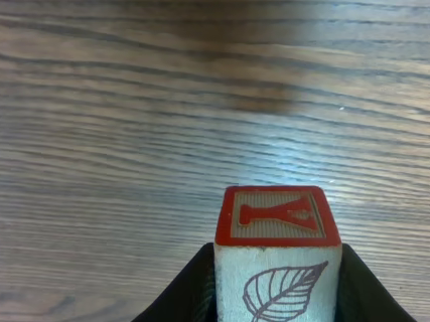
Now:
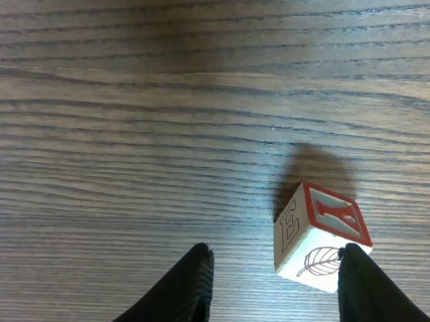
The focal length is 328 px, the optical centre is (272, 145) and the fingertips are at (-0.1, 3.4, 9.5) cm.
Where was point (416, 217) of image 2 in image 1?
out of view
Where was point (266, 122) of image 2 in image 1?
[336, 101]
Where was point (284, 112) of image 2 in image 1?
[356, 92]
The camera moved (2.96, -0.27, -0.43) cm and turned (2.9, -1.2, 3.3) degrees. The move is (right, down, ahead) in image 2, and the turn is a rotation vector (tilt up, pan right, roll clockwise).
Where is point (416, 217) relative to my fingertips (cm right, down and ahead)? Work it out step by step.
In image 1: out of view, so can't triangulate
Depth by eye ≈ 16.1 cm
Right of the camera = (x - centre x) * depth / focal length = (416 - 272) * 16.1 / 328 = 7.1 cm
Down from the camera = (y - centre y) * depth / focal length = (217 - 145) * 16.1 / 328 = 3.5 cm
From the fingertips = (right, down, depth) - fingertips = (7.1, 3.5, 16.1) - (-0.1, 3.4, 9.5) = (7.2, 0.1, 6.6) cm
If I closed now, would that point be between the fingertips? no
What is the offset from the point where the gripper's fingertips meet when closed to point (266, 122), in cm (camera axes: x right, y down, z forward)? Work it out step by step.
In image 1: (336, 101)
Lens distortion: small
Without the rotation = (336, 101) rotated by (-2.9, 1.2, -3.3) degrees = (341, 114)
Parallax in x = 341 - 266 = 75 px
Pixels from centre = 341 - 272 = 69 px
Depth = (focal length * move right - pixels from centre * move ahead) / parallax = (328 * 2.96 - 69 * (-0.43)) / 75 = (970.88 - (-29.67)) / 75 = 1000.55 / 75 = 13.3 cm
Right of the camera = (x - centre x) * depth / focal length = (266 - 272) * 13.3 / 328 = -0.2 cm
Down from the camera = (y - centre y) * depth / focal length = (122 - 145) * 13.3 / 328 = -0.9 cm
From the fingertips = (right, down, depth) - fingertips = (-0.2, -0.9, 13.3) - (-0.1, 3.4, 9.5) = (-0.1, -4.3, 3.8) cm
If I closed now, would that point be between the fingertips? no
